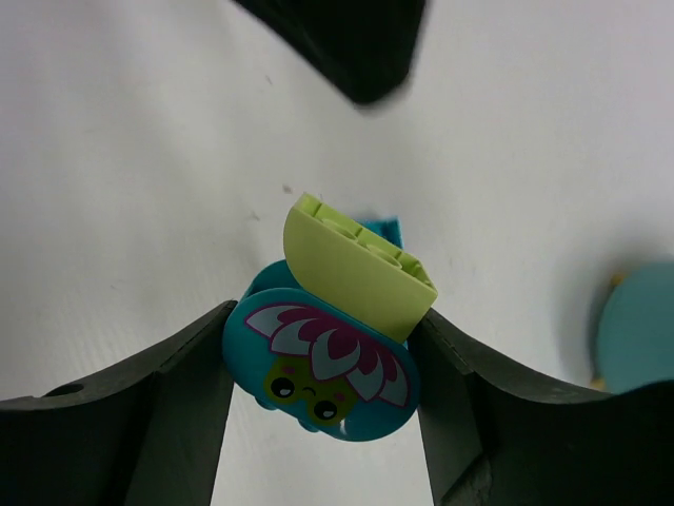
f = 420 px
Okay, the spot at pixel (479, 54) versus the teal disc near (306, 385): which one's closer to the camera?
the teal disc near (306, 385)

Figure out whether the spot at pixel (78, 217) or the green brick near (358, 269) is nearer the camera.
the green brick near (358, 269)

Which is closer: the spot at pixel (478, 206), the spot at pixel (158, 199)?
the spot at pixel (158, 199)

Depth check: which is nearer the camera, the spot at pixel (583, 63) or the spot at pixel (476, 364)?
the spot at pixel (476, 364)

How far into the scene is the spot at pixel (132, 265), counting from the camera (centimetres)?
23.9 centimeters

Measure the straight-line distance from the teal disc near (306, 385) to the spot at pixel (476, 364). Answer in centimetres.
5.2 centimeters

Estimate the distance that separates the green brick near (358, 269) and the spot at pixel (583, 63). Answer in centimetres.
34.9 centimeters

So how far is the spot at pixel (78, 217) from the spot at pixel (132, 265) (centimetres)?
3.9 centimeters

